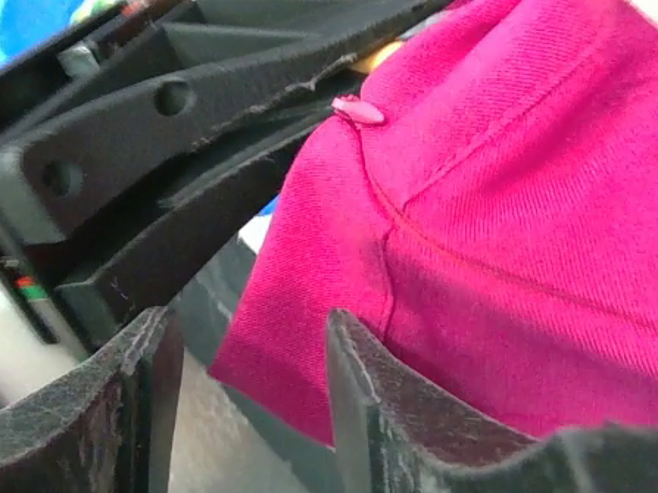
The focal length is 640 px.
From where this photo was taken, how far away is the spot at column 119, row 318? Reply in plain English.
Around 14.2 centimeters.
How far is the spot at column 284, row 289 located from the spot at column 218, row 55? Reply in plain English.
My estimate is 6.8 centimeters.
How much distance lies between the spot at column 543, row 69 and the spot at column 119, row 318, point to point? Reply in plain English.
Best guess: 10.3 centimeters.
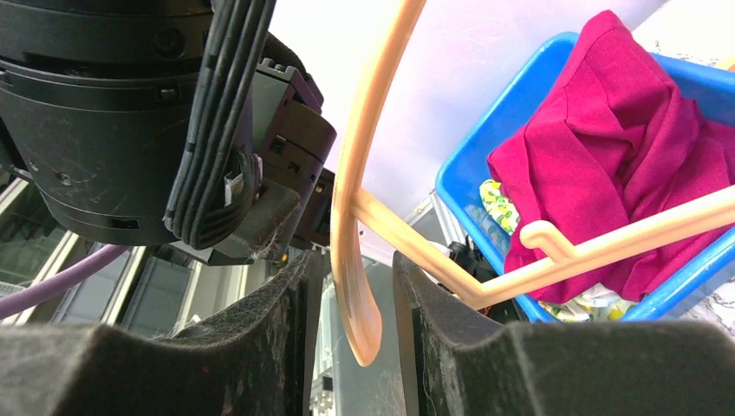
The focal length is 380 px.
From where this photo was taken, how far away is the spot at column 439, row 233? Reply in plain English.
Around 78.8 centimeters.
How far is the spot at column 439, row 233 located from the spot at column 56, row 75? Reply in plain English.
My estimate is 75.1 centimeters.
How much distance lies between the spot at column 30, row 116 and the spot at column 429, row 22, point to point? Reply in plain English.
Best guess: 61.7 centimeters.
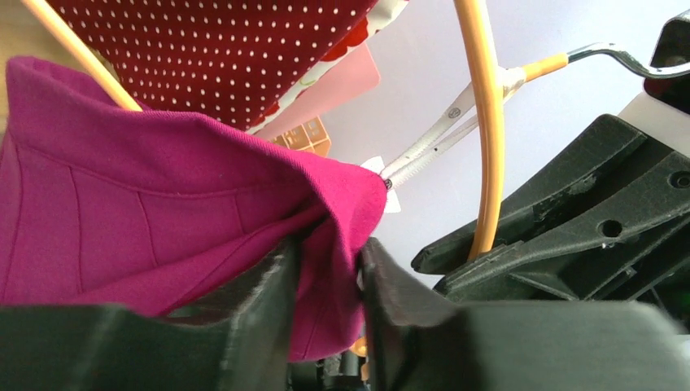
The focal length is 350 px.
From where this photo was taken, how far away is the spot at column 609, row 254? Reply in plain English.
Around 16.3 centimeters.
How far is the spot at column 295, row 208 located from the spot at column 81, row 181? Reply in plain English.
My estimate is 8.7 centimeters.
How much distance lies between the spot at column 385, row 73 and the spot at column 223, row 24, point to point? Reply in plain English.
Best guess: 49.3 centimeters.
